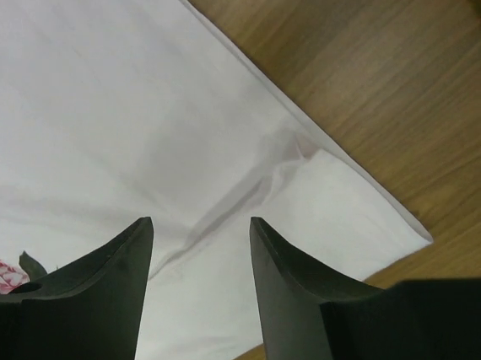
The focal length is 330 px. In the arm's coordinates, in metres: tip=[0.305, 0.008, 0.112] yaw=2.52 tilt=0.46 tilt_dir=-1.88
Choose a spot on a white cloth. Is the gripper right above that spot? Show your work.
White cloth: at (101, 109)
Where the gripper would land: (225, 151)
Gap right in the picture ≈ -0.088 m
Gap up in the picture ≈ 0.030 m
Picture right, in the arm's axes = (cos(yaw), sin(yaw)) = (cos(2.52), sin(2.52)) = (-0.813, 0.582)
Picture up, in the arm's axes = (-sin(yaw), cos(yaw)) = (-0.582, -0.813)
Move = gap right × picture right + gap up × picture up = -0.088 × (-0.813, 0.582) + 0.030 × (-0.582, -0.813) = (0.054, -0.076) m
Goal = tip + move = (0.305, 0.008) + (0.054, -0.076) = (0.359, -0.068) m
Distance to move = √(0.054² + (-0.076)²) = 0.093 m
Lined up (within 0.02 m)? 0.093 ≥ 0.02, so no
